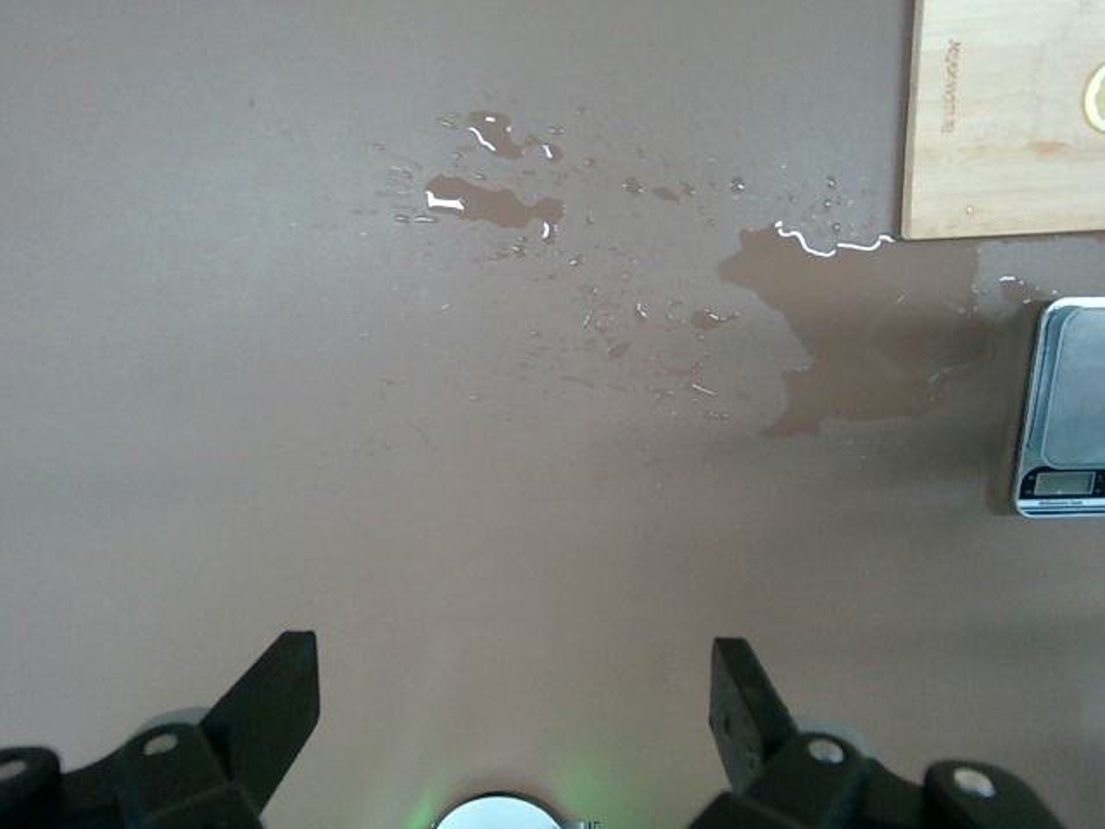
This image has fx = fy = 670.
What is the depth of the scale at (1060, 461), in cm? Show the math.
True size ≈ 20.1 cm
Edge pixels: (1059, 301), (1059, 515)
Apparent size = 515 − 301 = 214 px
Depth = focal length × true size ÷ apparent size = 670 × 20.1 ÷ 214 = 62.9 cm
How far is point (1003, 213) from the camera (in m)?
0.564
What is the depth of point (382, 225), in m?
0.572
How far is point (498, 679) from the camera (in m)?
0.677
